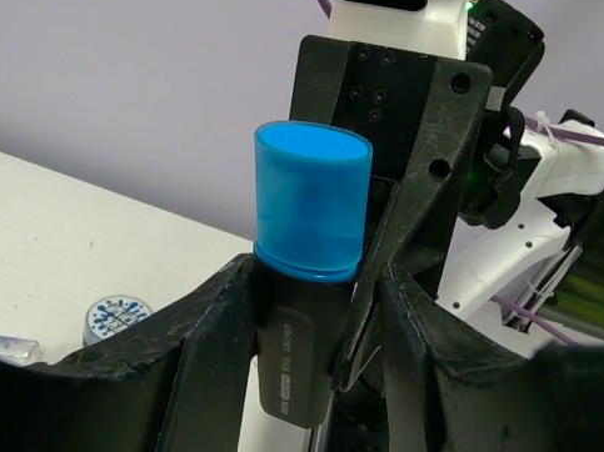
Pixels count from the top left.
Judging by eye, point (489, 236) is 50.2 cm from the camera.
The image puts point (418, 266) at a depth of 18.6 cm.
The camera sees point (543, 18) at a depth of 55.6 cm.
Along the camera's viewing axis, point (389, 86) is 19.3 cm out.
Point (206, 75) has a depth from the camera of 68.9 cm.
